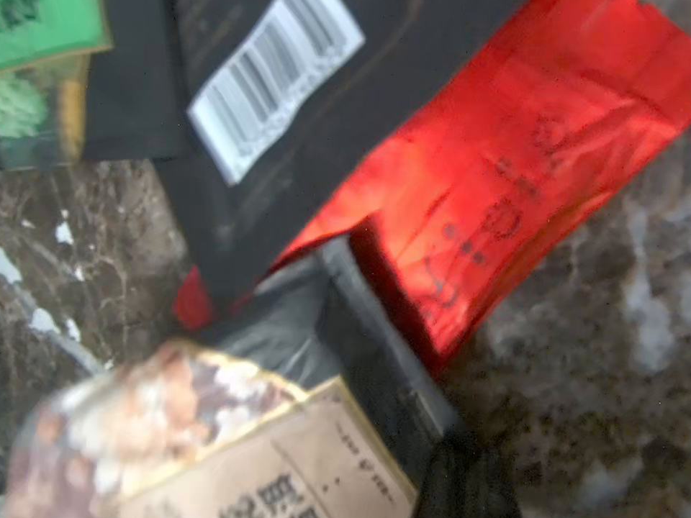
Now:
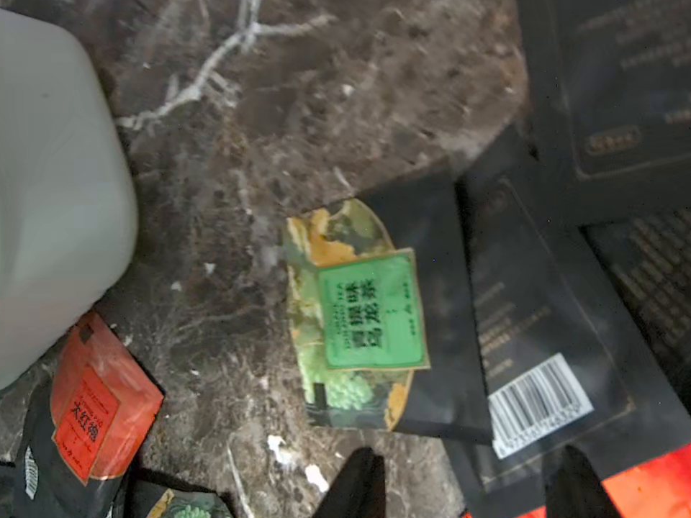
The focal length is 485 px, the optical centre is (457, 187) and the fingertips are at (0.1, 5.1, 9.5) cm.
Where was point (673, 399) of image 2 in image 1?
out of view
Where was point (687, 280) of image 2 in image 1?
out of view
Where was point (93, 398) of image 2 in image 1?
out of view
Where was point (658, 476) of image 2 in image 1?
[444, 111]
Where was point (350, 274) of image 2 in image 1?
out of view
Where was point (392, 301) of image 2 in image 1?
out of view
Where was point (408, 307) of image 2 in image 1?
out of view
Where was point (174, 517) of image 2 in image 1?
out of view
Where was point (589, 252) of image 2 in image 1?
out of view
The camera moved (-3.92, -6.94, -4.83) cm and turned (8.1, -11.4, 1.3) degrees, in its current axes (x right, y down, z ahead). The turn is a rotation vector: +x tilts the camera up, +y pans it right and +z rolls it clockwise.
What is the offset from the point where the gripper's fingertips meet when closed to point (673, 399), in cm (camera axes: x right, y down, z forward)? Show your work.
In image 1: out of view, so can't triangulate
Depth: about 12.1 cm
Right of the camera: about 5.4 cm
Down from the camera: about 4.9 cm
From the fingertips = (right, down, depth) - fingertips = (5.4, 4.9, 12.1) - (0.1, 5.1, 9.5) = (5.3, -0.2, 2.6) cm
Is that point where the fingertips would close? no
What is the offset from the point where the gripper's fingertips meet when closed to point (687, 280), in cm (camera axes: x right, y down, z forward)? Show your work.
In image 1: out of view, so can't triangulate
Depth: about 12.3 cm
Right of the camera: about 5.8 cm
Down from the camera: about 2.2 cm
From the fingertips = (right, down, depth) - fingertips = (5.8, 2.2, 12.3) - (0.1, 5.1, 9.5) = (5.7, -2.9, 2.8) cm
Is that point where the fingertips would close? no
